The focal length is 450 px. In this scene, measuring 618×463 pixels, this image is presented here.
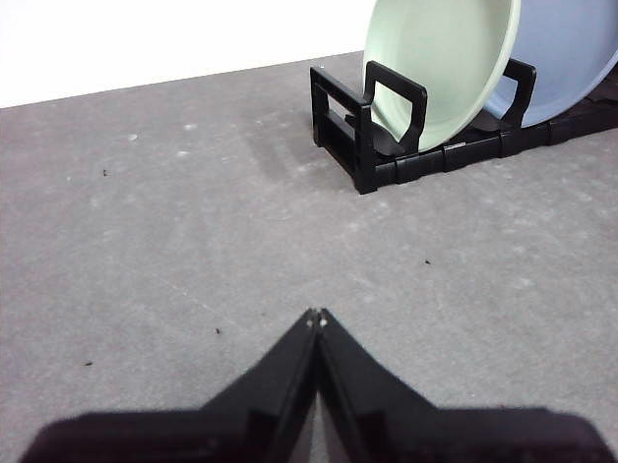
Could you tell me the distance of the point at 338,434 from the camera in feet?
0.300

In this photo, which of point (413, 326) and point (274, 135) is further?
point (274, 135)

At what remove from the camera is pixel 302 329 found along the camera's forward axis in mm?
114

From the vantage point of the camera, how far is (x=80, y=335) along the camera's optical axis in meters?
0.272

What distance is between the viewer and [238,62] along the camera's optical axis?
2.314 feet

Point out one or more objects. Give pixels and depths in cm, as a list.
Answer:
- rack (358, 135): 36.2 cm
- blue plate (570, 56): 40.8 cm
- green plate (437, 61): 40.6 cm

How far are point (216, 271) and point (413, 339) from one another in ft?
0.464

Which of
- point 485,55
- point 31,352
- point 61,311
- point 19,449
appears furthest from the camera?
point 485,55

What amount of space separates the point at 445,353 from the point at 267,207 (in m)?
0.192

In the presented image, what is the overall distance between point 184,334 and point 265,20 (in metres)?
0.570

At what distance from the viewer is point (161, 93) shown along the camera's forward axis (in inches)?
24.81

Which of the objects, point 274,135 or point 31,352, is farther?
point 274,135

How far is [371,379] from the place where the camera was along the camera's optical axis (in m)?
0.088

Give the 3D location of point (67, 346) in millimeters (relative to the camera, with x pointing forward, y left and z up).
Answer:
(265, 141, -68)

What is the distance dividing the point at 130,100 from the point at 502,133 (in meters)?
0.475

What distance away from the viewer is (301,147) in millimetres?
466

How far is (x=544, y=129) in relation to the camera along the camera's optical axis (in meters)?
0.422

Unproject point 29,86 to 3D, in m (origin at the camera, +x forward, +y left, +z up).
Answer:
(0.622, 0.384, 0.199)
